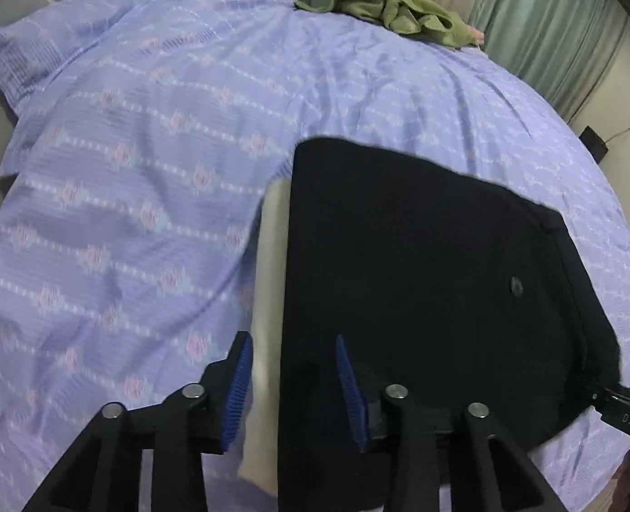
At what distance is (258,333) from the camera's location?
0.567 feet

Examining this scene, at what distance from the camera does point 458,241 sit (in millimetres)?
202

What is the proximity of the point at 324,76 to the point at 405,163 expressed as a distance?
0.276 m

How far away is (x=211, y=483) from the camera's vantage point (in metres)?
0.147

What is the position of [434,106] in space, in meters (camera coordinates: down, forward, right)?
(-0.268, 0.420, 0.219)

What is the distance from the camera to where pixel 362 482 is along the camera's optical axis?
117mm

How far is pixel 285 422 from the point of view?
13.5 centimetres

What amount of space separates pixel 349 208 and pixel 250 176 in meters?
0.114

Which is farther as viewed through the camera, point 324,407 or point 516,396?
point 516,396

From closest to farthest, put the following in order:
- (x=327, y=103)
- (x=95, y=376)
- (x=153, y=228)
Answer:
1. (x=95, y=376)
2. (x=153, y=228)
3. (x=327, y=103)

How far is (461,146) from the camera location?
0.371 meters

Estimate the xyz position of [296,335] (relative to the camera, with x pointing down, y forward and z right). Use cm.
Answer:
(4.6, 15.7, -1.1)

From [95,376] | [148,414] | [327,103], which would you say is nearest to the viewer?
[148,414]

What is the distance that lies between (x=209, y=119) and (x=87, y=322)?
0.228 metres

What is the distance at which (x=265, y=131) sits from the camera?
27.2 centimetres

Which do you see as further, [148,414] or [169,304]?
[169,304]

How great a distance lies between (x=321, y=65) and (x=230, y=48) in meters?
0.190

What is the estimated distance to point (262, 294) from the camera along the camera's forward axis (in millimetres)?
185

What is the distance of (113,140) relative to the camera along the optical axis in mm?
200

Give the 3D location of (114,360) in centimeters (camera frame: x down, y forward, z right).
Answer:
(8.5, 17.4, -16.3)

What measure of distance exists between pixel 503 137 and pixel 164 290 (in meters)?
0.610

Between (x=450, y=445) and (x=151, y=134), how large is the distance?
30.9 cm
